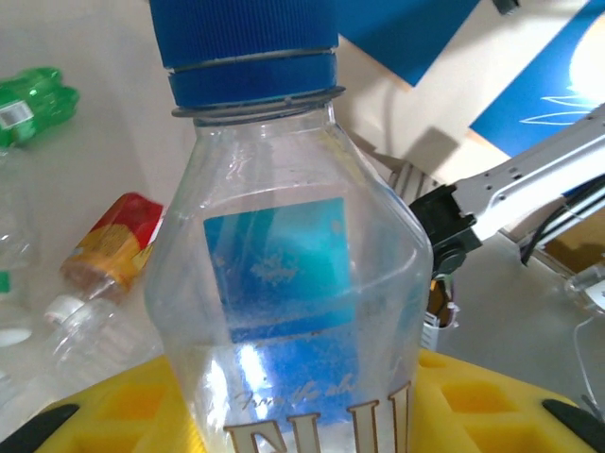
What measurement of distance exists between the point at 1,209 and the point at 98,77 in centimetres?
29.2

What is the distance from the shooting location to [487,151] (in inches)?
27.47

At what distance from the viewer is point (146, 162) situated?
458mm

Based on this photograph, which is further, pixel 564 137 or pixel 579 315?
pixel 579 315

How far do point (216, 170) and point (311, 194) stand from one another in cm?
1.7

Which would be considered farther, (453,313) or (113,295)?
(453,313)

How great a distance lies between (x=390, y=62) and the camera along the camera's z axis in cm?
67.1

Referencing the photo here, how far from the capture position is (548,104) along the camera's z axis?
2.014ft

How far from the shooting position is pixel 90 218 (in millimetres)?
381

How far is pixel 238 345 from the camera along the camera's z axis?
0.181 feet

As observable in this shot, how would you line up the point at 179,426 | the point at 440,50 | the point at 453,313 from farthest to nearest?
the point at 440,50
the point at 453,313
the point at 179,426

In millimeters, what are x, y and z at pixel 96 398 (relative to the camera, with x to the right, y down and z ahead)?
(-37, 31, 66)

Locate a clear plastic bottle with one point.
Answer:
(285, 256)

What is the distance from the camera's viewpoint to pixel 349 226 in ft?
0.198

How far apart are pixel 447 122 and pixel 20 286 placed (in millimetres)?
682

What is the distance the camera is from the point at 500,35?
0.585 metres

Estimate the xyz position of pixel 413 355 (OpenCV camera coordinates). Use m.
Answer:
(0.019, 0.023, 0.065)

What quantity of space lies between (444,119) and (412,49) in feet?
0.458
